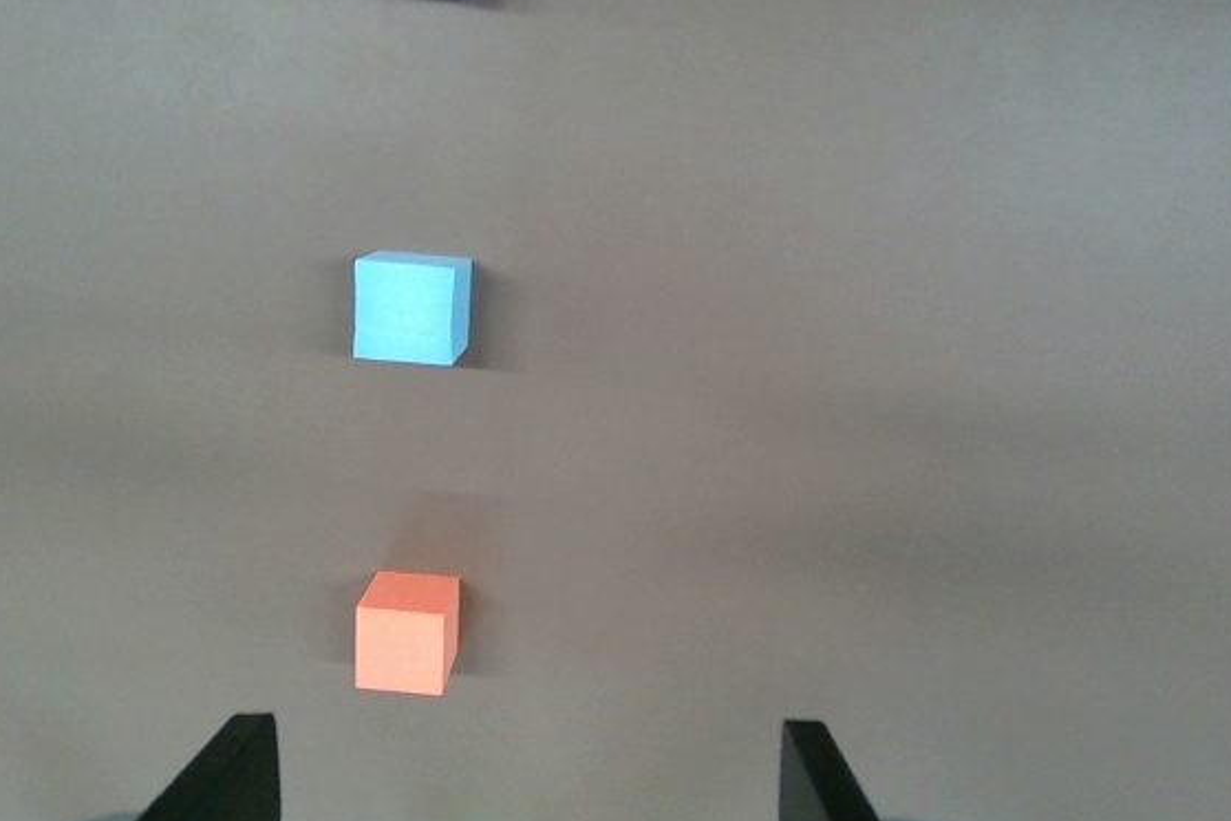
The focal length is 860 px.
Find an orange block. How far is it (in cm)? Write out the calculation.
Pixel: (404, 616)
Edge pixels: (403, 691), (409, 574)
Apparent size = √((409 − 403)² + (691 − 574)²) = 117 px
Physical size ≈ 8.2 cm
Distance = focal length × physical size ÷ apparent size = 860 × 8.2 ÷ 117 = 60.3 cm
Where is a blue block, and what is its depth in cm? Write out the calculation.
Pixel: (409, 296)
Edge pixels: (408, 364), (413, 253)
Apparent size = √((413 − 408)² + (364 − 253)²) = 111 px
Physical size ≈ 6.7 cm
Distance = focal length × physical size ÷ apparent size = 860 × 6.7 ÷ 111 = 51.9 cm
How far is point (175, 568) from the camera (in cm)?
63.2
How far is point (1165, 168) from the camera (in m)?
0.540
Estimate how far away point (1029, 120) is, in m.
0.533
